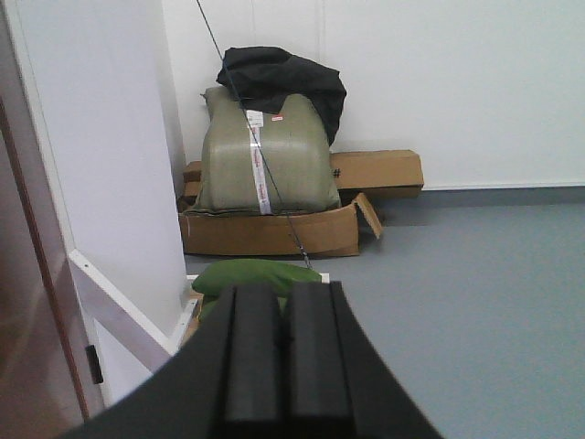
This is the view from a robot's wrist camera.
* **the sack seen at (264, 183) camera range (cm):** 188
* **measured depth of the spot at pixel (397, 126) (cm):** 234
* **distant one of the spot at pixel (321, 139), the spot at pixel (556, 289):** spot at pixel (321, 139)
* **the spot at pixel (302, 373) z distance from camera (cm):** 8
